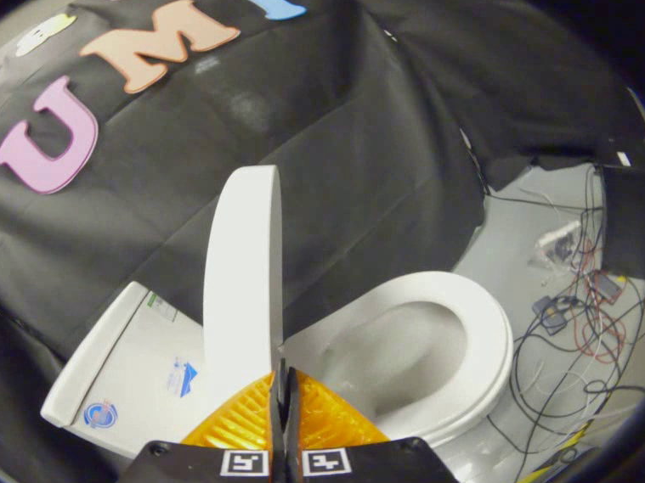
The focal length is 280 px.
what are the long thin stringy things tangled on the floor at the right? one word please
cables
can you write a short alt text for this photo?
a gripper with orange fingers reaches toward a white toilet in front of black sheeting with colorful letters on it.
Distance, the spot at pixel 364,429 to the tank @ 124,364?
13.4 in
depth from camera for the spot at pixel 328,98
27.0 in
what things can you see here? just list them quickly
toilet, gripper, colorful letters, black sheeting, cables
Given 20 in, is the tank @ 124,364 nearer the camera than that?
Yes
